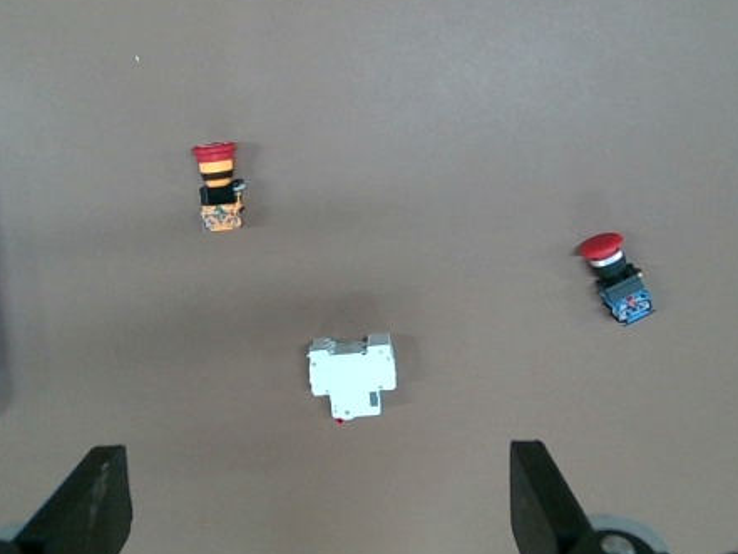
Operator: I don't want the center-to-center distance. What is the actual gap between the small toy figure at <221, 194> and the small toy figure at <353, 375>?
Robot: About 0.126 m.
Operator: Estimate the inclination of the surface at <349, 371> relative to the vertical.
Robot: About 88 degrees.
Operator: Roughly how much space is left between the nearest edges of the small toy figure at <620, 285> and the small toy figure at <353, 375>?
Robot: About 0.187 m.
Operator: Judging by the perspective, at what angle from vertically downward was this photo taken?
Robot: About 14 degrees.
